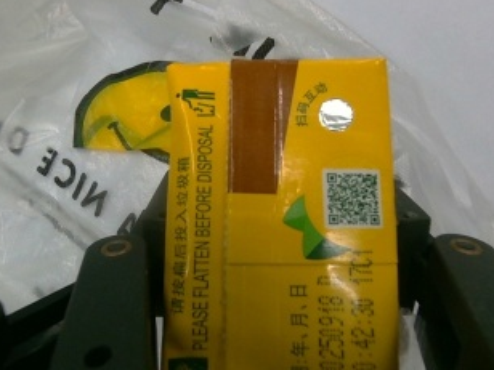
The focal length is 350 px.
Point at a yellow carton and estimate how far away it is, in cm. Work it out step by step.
Location: (281, 218)
Endpoints: (167, 213), (395, 213)
Span in the image = 395 - 167 = 228 px
Physical span ≈ 4.7 cm
Depth = focal length · physical span / span in the image = 350 · 4.7 / 228 = 7.2 cm
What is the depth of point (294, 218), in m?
0.072
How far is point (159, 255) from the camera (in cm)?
7.8
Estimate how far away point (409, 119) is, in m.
0.179
